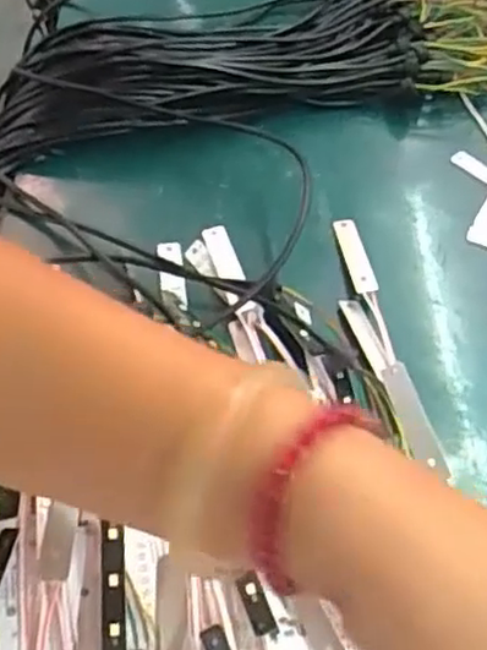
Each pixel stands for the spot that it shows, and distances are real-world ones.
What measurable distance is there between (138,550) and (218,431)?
14.1 centimetres

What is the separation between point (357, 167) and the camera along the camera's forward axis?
1.627 ft

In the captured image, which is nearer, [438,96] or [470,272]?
[470,272]

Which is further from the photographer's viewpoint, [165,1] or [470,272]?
[165,1]

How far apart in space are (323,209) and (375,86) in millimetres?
109

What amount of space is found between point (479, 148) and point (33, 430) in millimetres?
355

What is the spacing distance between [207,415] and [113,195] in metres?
0.286

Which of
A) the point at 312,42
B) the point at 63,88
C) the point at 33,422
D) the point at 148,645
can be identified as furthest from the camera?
the point at 312,42

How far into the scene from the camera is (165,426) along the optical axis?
22.5 cm

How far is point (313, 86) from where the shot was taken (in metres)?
0.512

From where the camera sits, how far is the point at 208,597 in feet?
1.045

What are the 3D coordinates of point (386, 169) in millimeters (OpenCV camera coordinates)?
(91, -99, 497)

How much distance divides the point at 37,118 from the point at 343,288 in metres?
0.212

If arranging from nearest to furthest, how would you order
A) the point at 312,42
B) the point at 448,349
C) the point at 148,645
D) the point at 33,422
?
the point at 33,422 < the point at 148,645 < the point at 448,349 < the point at 312,42

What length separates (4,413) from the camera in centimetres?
26.5

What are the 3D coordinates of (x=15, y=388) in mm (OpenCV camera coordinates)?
(-69, 18, 257)

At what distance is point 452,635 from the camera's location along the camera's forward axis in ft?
0.579

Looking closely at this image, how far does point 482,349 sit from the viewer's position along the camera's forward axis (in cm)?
41.7

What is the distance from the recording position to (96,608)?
0.331m

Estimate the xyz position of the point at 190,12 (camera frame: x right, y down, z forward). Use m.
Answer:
(-0.038, -0.222, 0.554)

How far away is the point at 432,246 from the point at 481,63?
161 millimetres

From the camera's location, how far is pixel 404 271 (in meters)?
0.447
